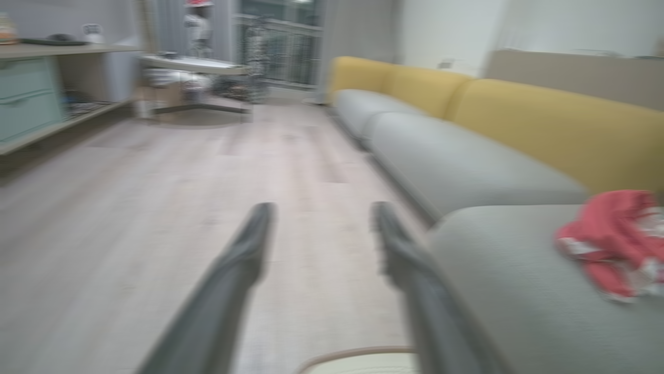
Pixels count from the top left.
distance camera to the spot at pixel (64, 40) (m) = 1.368
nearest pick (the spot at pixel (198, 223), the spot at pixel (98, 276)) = spot at pixel (98, 276)
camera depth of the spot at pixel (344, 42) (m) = 3.254
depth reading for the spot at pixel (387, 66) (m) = 2.781
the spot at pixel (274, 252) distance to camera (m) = 0.876
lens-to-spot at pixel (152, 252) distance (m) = 0.798
